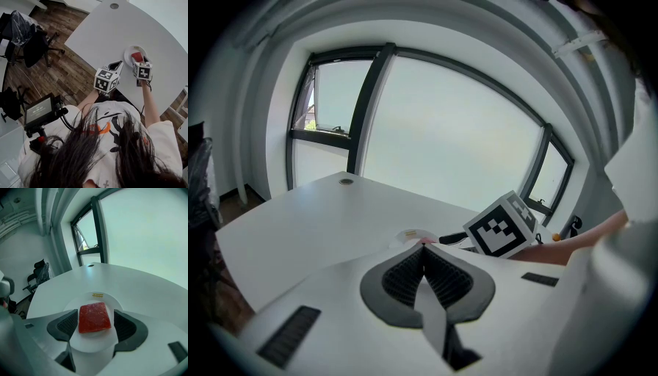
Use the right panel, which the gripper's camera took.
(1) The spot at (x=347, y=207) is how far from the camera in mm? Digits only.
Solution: 300
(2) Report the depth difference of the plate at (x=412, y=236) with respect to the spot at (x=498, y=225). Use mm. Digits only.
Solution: 166
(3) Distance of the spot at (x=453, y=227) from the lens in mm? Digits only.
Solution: 386
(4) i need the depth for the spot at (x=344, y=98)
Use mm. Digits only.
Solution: 752
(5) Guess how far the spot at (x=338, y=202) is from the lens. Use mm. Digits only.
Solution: 303
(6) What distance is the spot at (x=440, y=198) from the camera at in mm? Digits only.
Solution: 975
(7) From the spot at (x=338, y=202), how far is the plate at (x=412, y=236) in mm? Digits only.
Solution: 255
